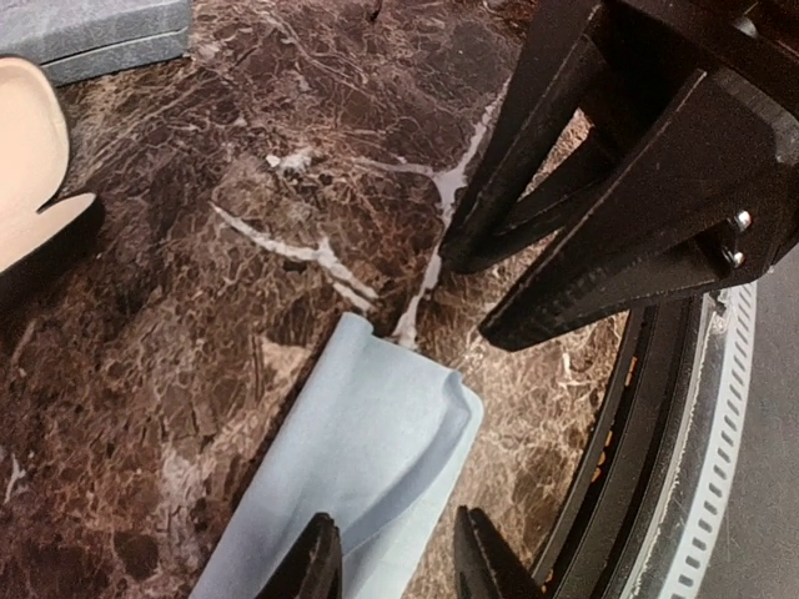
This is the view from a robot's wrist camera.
Input: Along the approach direction, how far is the pale blue cloth seen at <370, 448> past the fingertips? [mm]
Output: Approx. 43 mm.
Input: By how much, and which way, is the pale blue cloth seen at <370, 448> off to the side of the gripper? [mm]
Output: 9 mm left.
